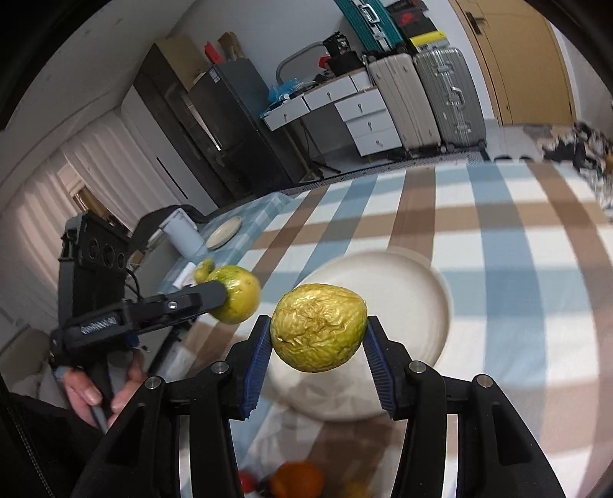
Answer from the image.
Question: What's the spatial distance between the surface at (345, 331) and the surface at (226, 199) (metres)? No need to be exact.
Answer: 3.0 metres

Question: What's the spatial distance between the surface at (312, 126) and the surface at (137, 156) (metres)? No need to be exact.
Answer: 2.6 metres

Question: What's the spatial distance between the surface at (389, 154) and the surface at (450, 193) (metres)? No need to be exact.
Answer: 1.5 metres

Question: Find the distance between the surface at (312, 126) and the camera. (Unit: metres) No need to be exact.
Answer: 2.0 metres

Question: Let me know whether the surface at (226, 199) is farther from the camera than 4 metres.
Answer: nope

